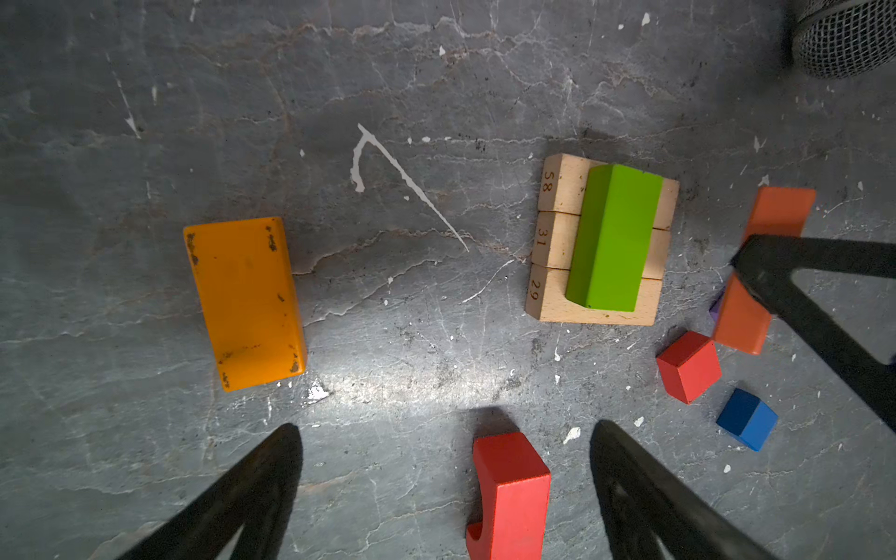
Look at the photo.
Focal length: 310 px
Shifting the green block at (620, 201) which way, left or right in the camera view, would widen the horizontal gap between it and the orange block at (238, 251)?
right
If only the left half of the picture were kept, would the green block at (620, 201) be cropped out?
yes
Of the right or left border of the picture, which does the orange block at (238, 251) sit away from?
right
